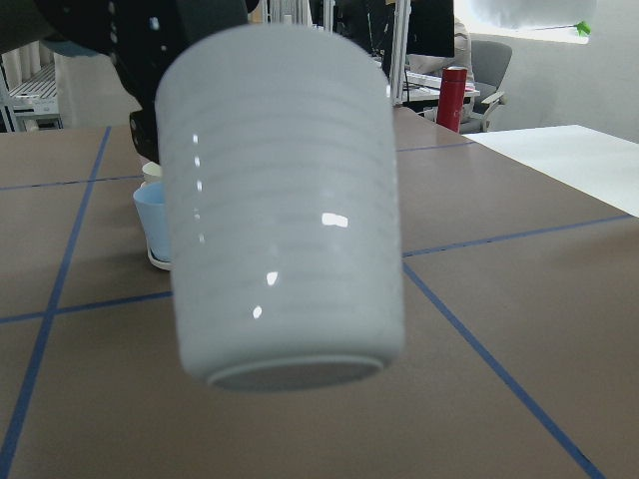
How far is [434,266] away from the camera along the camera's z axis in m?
0.57

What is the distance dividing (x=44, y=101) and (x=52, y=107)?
0.03 m

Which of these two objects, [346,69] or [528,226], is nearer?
[346,69]

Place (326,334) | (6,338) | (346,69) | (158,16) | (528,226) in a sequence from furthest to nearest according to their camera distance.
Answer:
(528,226) > (6,338) > (158,16) > (346,69) > (326,334)

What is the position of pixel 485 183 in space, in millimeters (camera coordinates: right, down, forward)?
(290, -97, 812)

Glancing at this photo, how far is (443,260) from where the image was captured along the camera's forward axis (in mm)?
578

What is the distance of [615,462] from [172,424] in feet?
1.08

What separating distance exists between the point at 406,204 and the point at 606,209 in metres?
0.31

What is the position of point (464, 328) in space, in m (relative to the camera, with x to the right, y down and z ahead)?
(0.144, 0.091, 0.462)

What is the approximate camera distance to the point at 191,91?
12.3 cm

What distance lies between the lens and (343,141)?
0.388 feet

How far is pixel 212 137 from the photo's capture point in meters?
0.12

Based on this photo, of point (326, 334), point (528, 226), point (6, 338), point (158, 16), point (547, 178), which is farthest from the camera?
point (547, 178)

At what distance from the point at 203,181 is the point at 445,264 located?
1.618 ft

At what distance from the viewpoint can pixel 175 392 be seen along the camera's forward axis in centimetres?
38.8

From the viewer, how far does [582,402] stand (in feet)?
1.24

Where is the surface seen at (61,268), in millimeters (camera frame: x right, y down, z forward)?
(-313, 37, 557)

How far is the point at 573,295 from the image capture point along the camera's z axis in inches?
20.20

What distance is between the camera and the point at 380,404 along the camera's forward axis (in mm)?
377

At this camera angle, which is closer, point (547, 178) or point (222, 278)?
point (222, 278)

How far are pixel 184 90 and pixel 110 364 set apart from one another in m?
0.36

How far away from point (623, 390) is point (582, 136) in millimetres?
1269

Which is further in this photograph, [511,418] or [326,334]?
[511,418]
